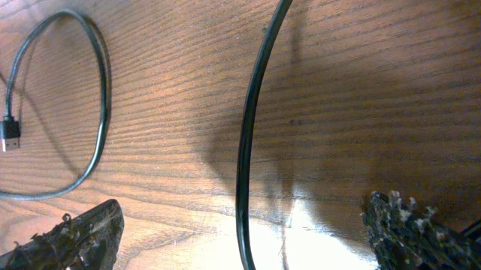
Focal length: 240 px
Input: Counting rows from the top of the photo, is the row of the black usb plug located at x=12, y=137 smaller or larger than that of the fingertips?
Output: smaller
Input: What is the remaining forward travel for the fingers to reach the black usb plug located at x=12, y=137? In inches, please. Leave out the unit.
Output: 5.9
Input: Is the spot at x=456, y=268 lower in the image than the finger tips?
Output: yes
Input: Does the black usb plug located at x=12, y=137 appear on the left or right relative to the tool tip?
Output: left
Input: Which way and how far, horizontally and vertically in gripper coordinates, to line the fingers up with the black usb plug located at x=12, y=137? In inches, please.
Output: left by 9.2, down by 1.4
